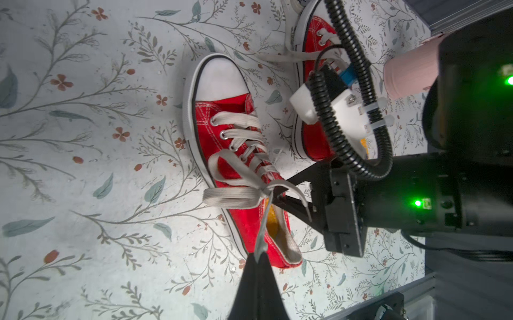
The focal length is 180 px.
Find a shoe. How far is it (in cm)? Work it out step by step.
Location: (221, 124)
Edges: (190, 70), (284, 267)
Apparent span = √((284 − 190)² + (267 − 70)²) = 218 px
Real span ≈ 22.6 cm
Depth = focal length × real span ÷ apparent span = 180 × 22.6 ÷ 218 = 18.7 cm
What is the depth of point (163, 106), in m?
0.207
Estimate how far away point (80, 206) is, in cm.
17.3
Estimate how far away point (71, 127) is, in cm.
17.1
